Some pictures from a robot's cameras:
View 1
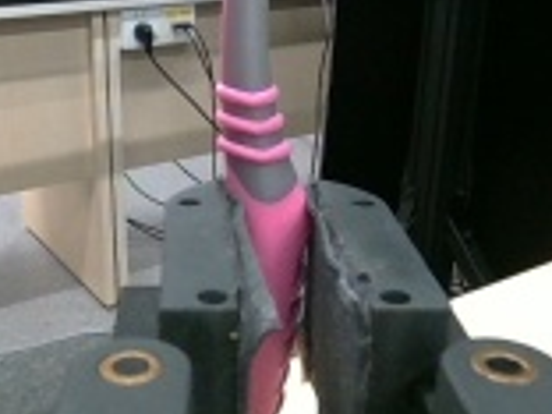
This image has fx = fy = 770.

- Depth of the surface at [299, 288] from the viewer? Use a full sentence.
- From the lens, the surface at [299, 288] is about 0.4 ft away.
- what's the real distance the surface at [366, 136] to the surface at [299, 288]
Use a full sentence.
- From the surface at [366, 136] to the surface at [299, 288] it is 4.5 ft.
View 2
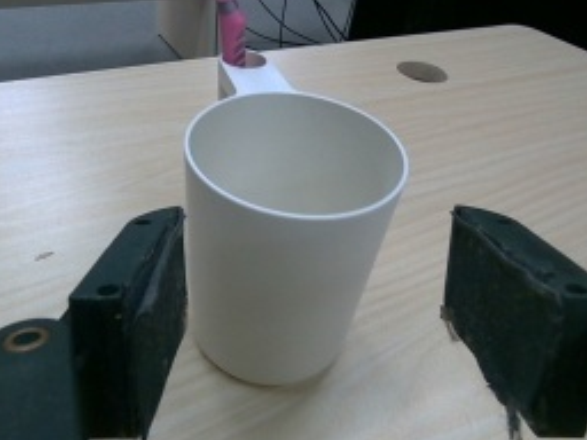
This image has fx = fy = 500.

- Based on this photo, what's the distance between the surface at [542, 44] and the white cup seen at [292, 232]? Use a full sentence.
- distance from the surface at [542, 44] to the white cup seen at [292, 232] is roughly 1.8 ft
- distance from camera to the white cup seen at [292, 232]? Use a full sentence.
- From the viewpoint of this photo, the white cup seen at [292, 232] is 0.5 ft away.
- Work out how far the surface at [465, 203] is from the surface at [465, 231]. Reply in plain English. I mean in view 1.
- Straight-line distance, the surface at [465, 203] to the surface at [465, 231]: 0.2 ft.
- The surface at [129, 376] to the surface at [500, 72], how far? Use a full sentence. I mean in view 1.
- As the crow flies, the surface at [129, 376] to the surface at [500, 72] is 4.5 ft.
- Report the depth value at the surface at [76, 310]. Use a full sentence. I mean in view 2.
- The camera sees the surface at [76, 310] at a depth of 0.2 ft.
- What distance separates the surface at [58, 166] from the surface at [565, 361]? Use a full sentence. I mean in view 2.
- The distance separating the surface at [58, 166] and the surface at [565, 361] is roughly 1.0 ft.
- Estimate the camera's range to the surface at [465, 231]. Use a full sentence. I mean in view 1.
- The surface at [465, 231] lies at roughly 5.0 ft from the camera.
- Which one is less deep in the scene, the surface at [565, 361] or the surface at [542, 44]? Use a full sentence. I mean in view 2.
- Measured from the camera, the closer of the surface at [565, 361] and the surface at [542, 44] is the surface at [565, 361].
